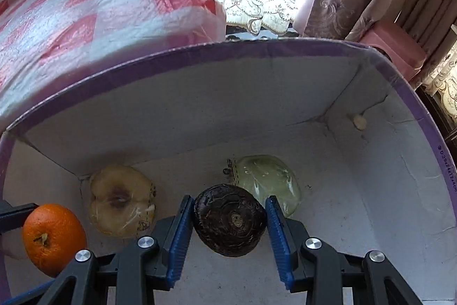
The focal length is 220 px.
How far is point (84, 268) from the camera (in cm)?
5.5
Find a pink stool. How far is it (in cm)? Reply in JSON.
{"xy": [385, 35], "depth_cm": 63.1}
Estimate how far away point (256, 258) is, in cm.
17.4
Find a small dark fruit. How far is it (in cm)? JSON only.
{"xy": [229, 221], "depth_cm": 10.7}
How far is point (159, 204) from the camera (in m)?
0.188
